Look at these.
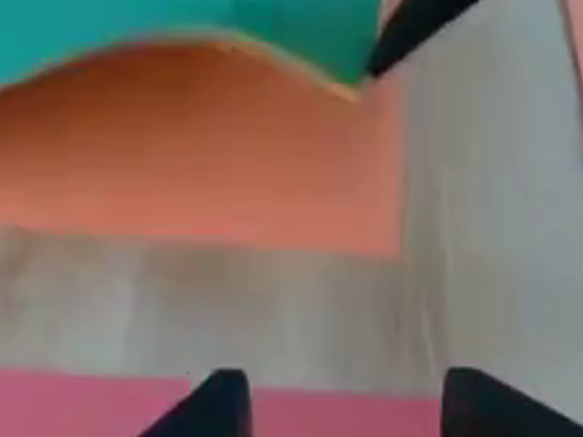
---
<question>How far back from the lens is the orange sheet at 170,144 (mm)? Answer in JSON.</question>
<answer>{"value_mm": 277}</answer>
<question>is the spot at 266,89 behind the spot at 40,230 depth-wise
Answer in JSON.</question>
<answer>{"value": true}</answer>
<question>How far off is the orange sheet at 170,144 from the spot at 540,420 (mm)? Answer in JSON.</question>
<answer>{"value_mm": 206}</answer>
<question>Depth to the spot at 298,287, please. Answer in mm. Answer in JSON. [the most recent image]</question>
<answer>{"value_mm": 239}</answer>
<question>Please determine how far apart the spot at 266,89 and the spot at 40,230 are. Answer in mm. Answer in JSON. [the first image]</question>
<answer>{"value_mm": 91}</answer>
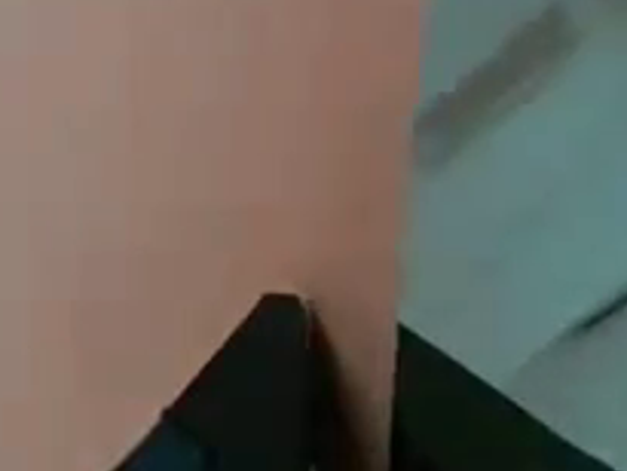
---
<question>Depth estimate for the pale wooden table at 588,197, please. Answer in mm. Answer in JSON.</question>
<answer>{"value_mm": 171}</answer>
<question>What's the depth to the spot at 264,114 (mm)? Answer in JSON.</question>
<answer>{"value_mm": 169}</answer>
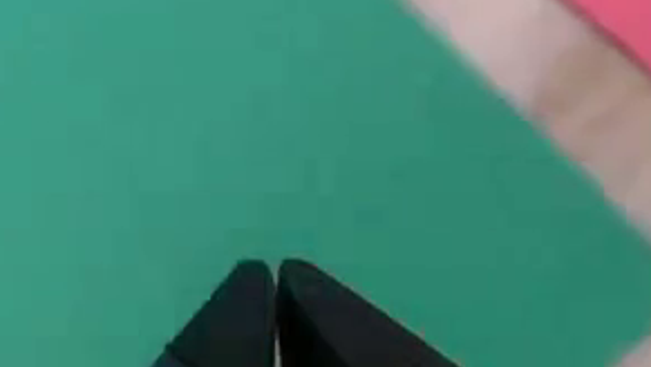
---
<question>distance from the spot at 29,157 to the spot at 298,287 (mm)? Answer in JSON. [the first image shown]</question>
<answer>{"value_mm": 102}</answer>
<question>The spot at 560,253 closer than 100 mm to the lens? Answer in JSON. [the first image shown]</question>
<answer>{"value": false}</answer>
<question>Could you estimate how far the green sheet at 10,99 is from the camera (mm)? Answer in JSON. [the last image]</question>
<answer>{"value_mm": 185}</answer>
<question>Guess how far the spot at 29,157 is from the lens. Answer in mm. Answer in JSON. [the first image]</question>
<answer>{"value_mm": 275}</answer>
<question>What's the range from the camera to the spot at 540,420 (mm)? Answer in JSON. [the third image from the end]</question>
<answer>{"value_mm": 87}</answer>
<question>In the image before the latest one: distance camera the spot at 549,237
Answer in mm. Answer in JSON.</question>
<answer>{"value_mm": 171}</answer>
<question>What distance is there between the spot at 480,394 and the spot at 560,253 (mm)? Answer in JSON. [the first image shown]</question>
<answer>{"value_mm": 160}</answer>
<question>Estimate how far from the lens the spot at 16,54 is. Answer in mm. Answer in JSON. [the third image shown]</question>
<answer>{"value_mm": 187}</answer>
